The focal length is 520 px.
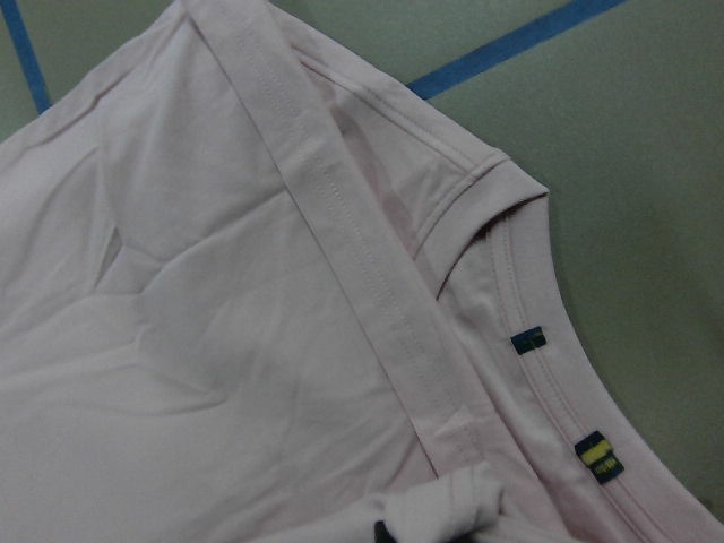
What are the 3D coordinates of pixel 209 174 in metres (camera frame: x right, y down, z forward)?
(-0.070, -0.043, 0.239)

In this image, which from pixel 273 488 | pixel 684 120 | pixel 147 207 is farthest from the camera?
pixel 147 207

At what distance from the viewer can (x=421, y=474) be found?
214mm

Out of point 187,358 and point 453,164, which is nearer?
point 453,164

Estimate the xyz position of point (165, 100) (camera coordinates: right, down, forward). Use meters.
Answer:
(-0.094, -0.081, 0.250)

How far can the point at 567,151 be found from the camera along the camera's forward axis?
0.692 feet

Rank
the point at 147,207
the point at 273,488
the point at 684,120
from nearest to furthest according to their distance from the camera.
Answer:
the point at 684,120 → the point at 273,488 → the point at 147,207

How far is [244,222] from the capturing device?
0.24m

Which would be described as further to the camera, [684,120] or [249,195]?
[249,195]

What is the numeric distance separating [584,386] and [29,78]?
305mm

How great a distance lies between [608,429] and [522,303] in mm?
57

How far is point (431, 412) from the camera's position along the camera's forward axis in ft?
0.70

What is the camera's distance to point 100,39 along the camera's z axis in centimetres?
26.1

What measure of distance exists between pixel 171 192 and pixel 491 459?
0.609ft

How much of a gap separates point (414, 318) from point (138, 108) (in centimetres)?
16.8

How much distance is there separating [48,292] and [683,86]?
0.30 m

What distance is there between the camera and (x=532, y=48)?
216 mm

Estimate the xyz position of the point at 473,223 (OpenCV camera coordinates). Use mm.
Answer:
(45, -19, 216)

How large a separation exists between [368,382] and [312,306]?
4.1 centimetres

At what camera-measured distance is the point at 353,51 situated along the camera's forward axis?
23.2 centimetres

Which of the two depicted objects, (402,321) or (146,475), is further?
(146,475)

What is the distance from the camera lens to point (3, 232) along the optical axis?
0.27 meters

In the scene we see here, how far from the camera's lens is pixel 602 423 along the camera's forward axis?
201 millimetres
